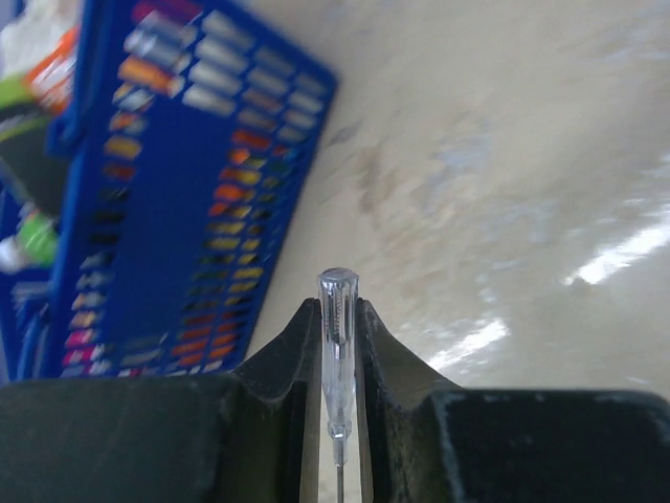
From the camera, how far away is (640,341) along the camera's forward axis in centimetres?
21.1

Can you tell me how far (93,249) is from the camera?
0.903 feet

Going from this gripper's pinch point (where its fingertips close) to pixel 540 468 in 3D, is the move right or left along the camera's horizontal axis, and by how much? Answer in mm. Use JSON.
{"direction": "right", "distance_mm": 16}

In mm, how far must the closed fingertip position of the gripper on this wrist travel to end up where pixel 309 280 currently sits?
241

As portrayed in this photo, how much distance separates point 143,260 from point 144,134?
0.095 metres

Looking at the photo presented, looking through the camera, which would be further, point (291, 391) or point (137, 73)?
point (137, 73)

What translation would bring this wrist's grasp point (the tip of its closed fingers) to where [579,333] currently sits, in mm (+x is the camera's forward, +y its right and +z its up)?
(81, 134, -25)

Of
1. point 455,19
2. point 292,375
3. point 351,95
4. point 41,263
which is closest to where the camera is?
point 292,375

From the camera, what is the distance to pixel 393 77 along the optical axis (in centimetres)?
33.2

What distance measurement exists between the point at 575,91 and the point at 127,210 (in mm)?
295

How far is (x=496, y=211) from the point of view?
0.268 metres

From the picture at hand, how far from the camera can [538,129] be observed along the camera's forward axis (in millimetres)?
252

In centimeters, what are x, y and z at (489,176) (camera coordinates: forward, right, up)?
(27.2, 9.7, 5.4)

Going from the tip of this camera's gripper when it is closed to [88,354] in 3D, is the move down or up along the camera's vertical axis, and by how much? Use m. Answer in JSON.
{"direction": "down", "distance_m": 0.056}

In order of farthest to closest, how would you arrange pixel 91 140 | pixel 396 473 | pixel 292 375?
1. pixel 91 140
2. pixel 292 375
3. pixel 396 473

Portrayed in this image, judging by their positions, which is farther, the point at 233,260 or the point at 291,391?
the point at 233,260

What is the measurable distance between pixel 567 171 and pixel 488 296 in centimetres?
8.9

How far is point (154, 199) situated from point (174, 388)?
11.40 inches

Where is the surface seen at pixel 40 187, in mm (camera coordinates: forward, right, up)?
(309, -230, 54)

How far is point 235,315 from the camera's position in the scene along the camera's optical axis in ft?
1.345

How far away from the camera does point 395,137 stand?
12.91 inches

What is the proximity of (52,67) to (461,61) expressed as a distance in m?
0.323

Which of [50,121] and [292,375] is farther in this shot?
[50,121]

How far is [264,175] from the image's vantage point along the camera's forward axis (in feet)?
1.170

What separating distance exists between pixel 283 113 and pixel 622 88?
0.236 metres

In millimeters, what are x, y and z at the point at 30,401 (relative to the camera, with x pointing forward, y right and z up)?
(33, -26, -12)

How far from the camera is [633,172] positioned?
21.6 centimetres
